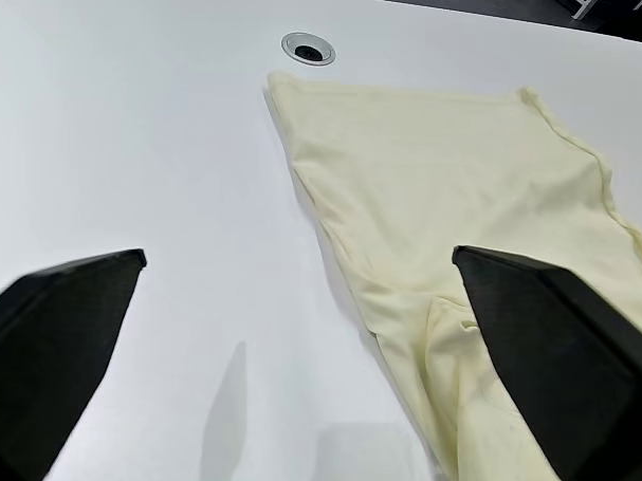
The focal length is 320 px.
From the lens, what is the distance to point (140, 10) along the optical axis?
344mm

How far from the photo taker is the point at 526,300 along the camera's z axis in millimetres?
68

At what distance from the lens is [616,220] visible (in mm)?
319

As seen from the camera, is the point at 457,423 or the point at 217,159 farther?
the point at 217,159

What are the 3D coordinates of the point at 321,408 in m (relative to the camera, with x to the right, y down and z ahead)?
(0.000, 0.092, 0.172)

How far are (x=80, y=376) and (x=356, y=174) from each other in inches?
9.46

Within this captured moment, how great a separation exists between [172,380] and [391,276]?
0.489ft

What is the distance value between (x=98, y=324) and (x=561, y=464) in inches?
4.11

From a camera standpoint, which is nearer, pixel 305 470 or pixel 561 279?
pixel 561 279

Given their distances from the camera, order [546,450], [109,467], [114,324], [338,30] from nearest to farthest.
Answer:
[546,450], [114,324], [109,467], [338,30]

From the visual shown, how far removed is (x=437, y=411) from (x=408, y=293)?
0.241 ft

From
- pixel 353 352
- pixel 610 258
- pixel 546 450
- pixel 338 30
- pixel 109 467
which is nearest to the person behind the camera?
pixel 546 450

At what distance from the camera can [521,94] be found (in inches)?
16.66

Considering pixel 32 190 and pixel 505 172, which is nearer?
pixel 32 190

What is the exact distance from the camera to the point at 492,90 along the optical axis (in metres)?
0.416

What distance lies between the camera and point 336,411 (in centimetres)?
17.2

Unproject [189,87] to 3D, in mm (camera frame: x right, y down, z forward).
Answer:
(-119, -139, 298)

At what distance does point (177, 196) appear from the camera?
232mm

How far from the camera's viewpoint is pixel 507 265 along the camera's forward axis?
0.248ft

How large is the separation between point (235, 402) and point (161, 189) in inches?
6.07

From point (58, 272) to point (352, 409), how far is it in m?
0.156

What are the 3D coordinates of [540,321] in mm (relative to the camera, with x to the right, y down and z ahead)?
(44, 16, 64)

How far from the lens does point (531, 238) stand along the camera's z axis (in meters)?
0.280
